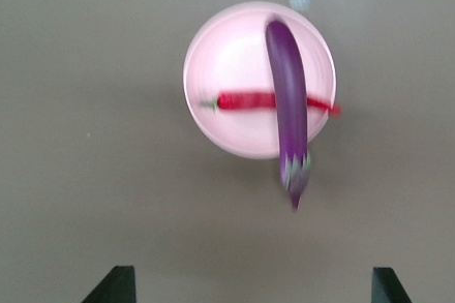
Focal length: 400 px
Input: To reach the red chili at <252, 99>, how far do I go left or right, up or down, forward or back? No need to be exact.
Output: Left: 3cm, then up: 6cm, then forward: 38cm
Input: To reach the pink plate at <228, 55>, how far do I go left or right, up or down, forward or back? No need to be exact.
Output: Left: 6cm, then up: 12cm, then forward: 38cm
